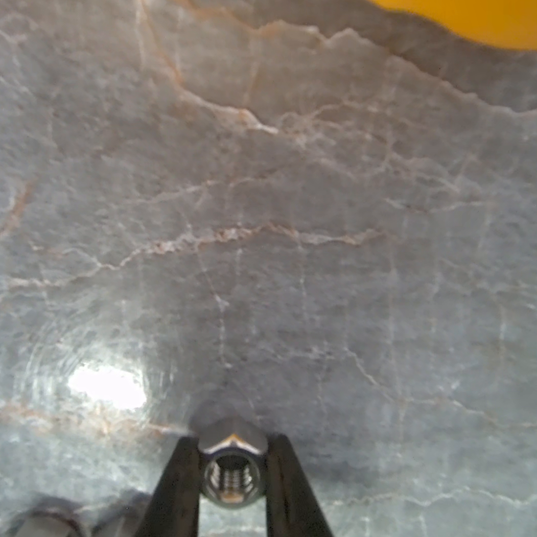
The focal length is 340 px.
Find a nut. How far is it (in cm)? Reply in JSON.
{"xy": [233, 443], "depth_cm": 8.9}
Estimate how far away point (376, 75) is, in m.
0.076
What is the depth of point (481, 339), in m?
0.087
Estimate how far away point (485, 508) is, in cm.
9.7
